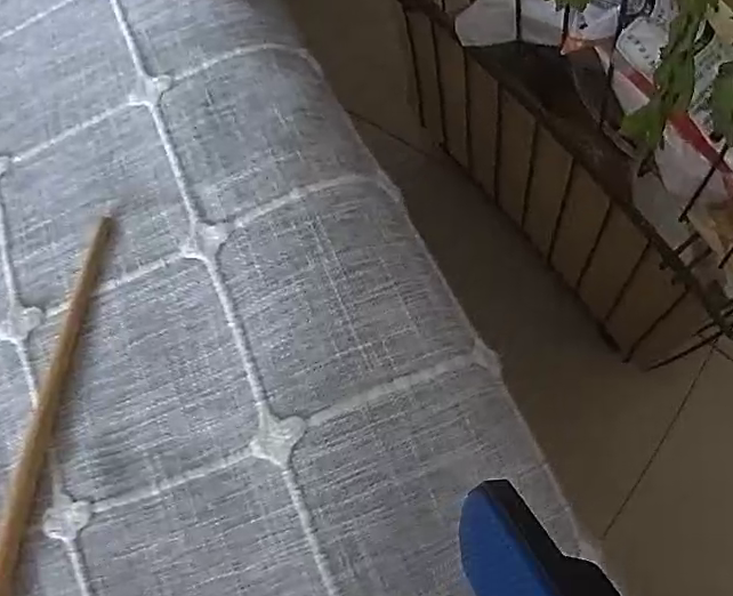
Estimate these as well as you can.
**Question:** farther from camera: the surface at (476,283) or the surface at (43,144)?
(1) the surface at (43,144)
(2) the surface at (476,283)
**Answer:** (2)

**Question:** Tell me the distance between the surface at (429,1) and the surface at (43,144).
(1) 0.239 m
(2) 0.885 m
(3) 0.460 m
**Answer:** (1)

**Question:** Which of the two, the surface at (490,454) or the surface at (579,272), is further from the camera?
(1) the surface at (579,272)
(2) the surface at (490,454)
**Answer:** (1)

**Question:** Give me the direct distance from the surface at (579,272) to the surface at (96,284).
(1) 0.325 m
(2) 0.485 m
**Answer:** (1)

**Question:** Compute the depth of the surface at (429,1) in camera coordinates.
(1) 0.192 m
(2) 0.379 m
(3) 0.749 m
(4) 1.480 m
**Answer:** (2)

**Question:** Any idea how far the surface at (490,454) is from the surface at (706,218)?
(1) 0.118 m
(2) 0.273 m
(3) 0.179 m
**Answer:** (3)

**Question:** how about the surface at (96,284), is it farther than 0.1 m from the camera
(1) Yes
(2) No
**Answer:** (1)

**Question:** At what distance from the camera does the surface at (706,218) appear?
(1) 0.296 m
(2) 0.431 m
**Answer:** (1)

